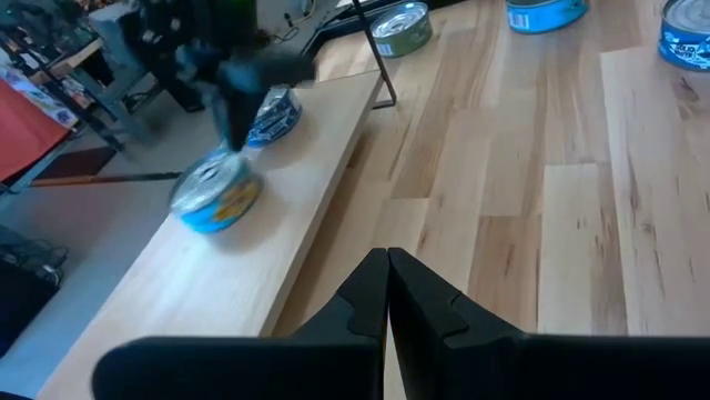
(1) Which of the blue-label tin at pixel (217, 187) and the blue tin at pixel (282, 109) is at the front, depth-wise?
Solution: blue-label tin
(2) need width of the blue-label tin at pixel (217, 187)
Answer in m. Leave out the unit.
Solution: 0.076
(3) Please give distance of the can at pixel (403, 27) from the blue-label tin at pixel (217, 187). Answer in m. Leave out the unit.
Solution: 0.330
